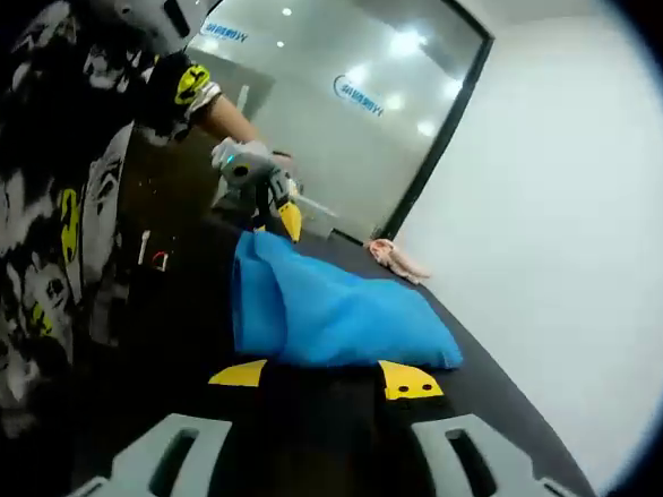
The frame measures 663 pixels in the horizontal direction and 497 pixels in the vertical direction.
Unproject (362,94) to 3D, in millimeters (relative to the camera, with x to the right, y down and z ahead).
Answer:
(132, -638, 834)

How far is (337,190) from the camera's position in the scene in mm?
991

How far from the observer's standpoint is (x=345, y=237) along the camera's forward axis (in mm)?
1087

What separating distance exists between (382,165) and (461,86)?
672 mm

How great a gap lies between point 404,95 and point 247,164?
0.905 meters

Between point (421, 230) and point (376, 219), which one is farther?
point (376, 219)

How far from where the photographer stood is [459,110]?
92.0 centimetres

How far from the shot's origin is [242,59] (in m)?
0.667

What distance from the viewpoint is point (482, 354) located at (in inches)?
16.97

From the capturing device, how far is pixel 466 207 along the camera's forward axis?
0.758m

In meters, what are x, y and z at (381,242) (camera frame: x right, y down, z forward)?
(0.163, -0.019, 0.763)

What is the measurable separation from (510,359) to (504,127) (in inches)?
32.70

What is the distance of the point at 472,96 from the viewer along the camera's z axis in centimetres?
87.9

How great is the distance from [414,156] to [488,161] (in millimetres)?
364

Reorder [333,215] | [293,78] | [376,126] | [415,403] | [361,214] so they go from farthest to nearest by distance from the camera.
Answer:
[361,214]
[376,126]
[293,78]
[333,215]
[415,403]

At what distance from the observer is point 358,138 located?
0.912 m

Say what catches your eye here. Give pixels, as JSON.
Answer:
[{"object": "glass wall", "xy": [338, 95]}, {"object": "cloth", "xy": [327, 310]}]

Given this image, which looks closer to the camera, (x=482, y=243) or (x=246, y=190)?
(x=246, y=190)
